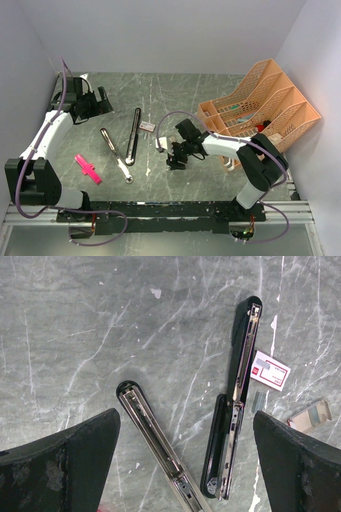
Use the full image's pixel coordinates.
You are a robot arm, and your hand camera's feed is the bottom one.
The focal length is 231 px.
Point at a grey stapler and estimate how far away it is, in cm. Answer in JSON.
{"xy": [152, 432], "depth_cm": 28.1}
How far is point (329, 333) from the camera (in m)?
0.382
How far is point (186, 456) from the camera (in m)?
0.328
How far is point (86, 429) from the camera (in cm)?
10.4
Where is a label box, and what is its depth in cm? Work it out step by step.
Pixel: (270, 370)
Edge pixels: (263, 383), (275, 359)
Span in the image = √((275 - 263)² + (383 - 359)²) = 27 px
Real span ≈ 3.9 cm
Depth = focal length · real span / span in the image = 231 · 3.9 / 27 = 33.4 cm
